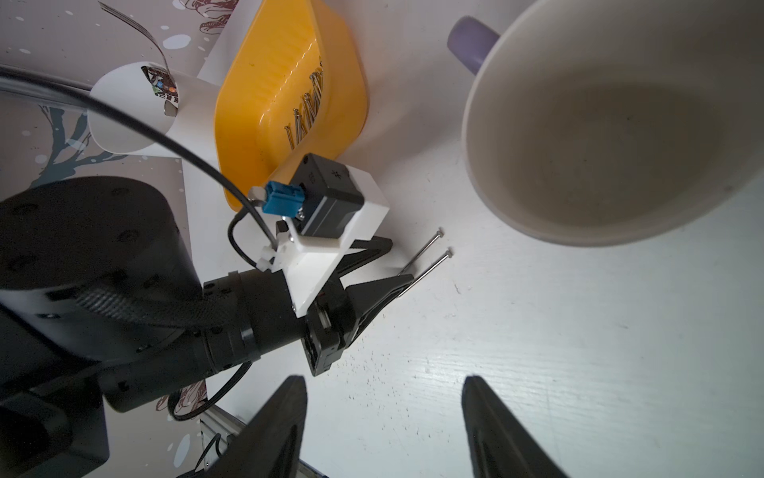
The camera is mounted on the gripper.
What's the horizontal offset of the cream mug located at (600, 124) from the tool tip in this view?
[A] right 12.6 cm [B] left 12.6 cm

[A] right 12.6 cm

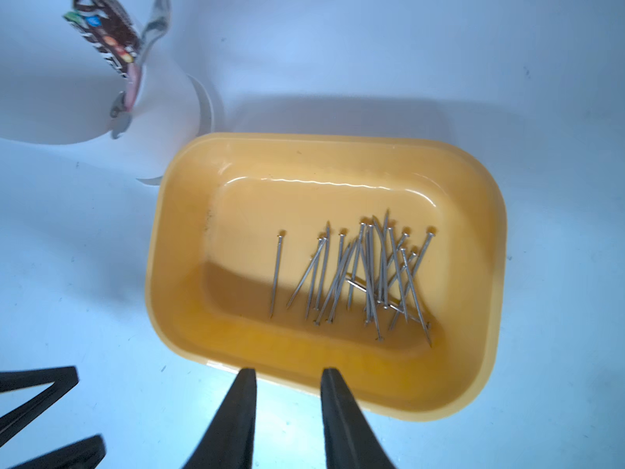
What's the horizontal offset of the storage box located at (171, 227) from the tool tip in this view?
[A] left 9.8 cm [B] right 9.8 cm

[A] left 9.8 cm

